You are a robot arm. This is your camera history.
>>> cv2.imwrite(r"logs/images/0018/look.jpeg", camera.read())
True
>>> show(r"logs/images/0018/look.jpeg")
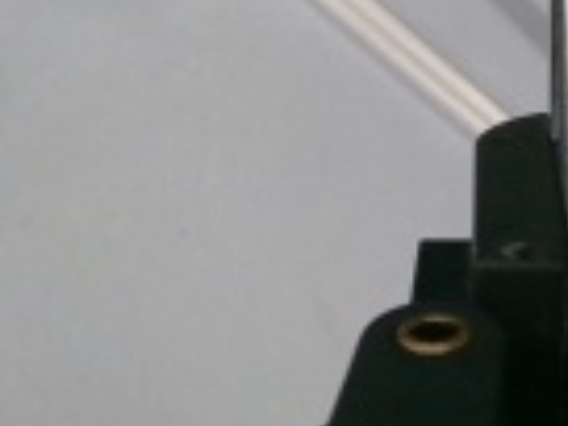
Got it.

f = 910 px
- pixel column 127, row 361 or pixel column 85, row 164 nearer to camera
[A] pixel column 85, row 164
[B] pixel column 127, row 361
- B
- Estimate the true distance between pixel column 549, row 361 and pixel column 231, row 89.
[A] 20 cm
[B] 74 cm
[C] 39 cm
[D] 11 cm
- A
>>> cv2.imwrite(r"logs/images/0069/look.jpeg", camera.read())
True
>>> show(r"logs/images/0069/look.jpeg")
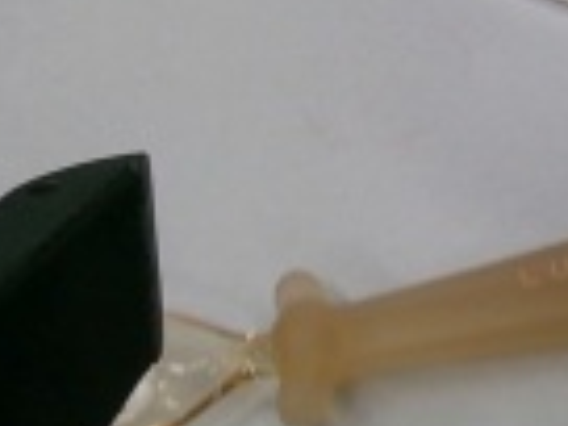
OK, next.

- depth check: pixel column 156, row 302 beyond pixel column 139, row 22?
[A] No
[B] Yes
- A
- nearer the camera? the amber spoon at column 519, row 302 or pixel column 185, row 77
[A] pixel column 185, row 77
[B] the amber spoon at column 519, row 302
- B
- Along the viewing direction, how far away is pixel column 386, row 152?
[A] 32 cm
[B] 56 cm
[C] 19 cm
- C
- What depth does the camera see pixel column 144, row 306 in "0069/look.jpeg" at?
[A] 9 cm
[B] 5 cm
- A
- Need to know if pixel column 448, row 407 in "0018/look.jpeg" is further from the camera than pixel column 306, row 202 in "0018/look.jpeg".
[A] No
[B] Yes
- A
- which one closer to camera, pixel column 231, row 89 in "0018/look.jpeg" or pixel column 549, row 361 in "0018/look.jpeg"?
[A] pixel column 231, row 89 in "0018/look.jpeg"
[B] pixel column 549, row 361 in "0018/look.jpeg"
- B
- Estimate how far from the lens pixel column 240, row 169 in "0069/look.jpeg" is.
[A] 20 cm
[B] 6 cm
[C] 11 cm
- A
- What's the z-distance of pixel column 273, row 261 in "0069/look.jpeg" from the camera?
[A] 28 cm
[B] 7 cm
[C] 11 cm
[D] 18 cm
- D
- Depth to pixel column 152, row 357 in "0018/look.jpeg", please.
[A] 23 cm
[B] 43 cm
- A
